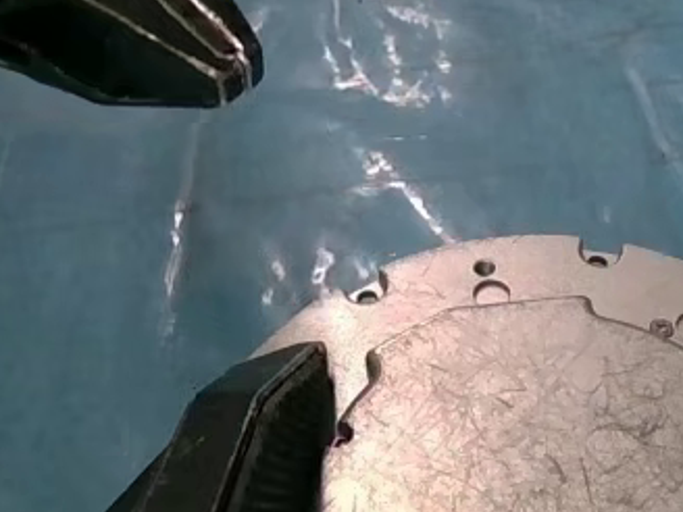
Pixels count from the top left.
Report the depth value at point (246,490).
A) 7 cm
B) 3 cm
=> A) 7 cm
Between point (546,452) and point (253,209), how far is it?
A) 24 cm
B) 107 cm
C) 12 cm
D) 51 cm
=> C) 12 cm
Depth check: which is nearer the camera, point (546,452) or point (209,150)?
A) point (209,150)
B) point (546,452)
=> B) point (546,452)
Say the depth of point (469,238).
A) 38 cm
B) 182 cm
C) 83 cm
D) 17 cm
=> D) 17 cm
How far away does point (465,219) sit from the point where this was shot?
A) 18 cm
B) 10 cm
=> A) 18 cm
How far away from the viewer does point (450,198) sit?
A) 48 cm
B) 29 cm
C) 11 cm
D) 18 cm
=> D) 18 cm
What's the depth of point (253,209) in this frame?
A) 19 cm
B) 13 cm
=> A) 19 cm
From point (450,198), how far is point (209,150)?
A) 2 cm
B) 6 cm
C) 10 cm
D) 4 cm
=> B) 6 cm
